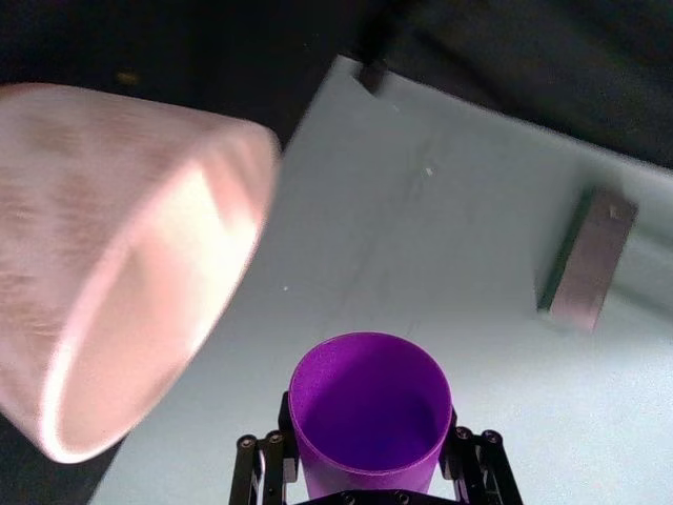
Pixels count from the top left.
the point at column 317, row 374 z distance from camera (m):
0.159
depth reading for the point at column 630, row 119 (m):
0.718
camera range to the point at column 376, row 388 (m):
0.165
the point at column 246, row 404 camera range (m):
0.725
